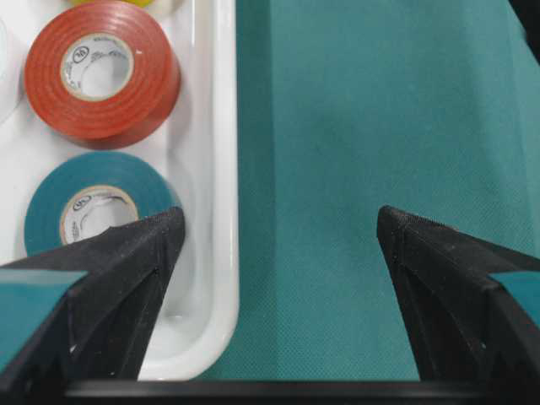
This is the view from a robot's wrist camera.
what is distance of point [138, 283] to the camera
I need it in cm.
13.1cm
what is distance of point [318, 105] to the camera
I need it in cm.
27.0cm
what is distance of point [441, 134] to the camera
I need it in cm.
26.1cm
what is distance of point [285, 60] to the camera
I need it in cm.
27.8cm
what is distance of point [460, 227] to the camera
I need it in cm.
25.0cm
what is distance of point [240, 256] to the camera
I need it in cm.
25.6cm
